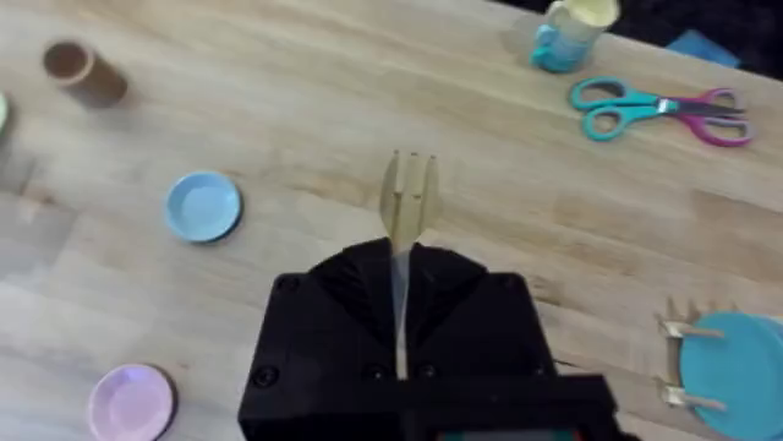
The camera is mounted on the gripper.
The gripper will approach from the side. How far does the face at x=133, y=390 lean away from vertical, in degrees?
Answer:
approx. 89 deg
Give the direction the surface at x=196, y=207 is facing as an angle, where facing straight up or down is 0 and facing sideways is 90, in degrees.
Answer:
approx. 1 deg
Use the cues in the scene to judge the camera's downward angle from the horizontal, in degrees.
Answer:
approx. 77 deg
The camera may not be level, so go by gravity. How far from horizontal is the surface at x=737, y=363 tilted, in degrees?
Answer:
approx. 70 deg
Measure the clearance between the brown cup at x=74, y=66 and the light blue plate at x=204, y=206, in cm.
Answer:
approx. 11.9 cm
